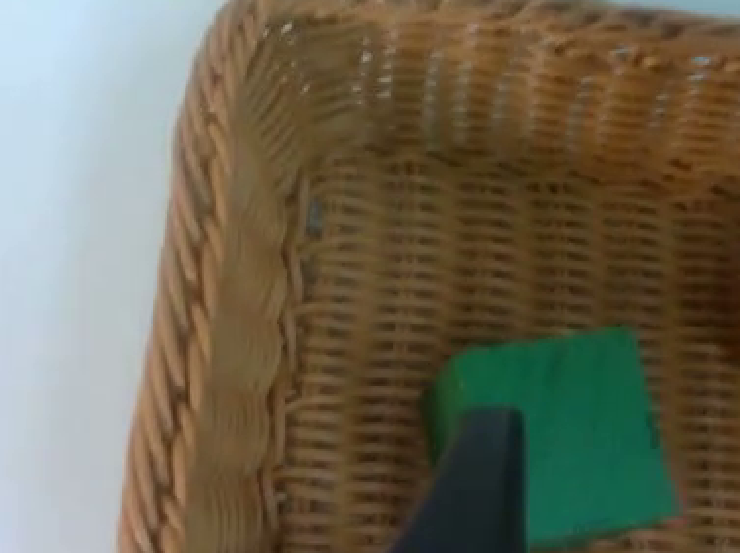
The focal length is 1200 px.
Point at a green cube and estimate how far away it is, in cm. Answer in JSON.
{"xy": [597, 473], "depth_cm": 29.5}
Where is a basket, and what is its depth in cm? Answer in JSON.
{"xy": [426, 169], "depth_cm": 37.3}
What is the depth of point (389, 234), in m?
0.362
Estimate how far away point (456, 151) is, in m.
0.375
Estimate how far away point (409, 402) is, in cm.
34.5
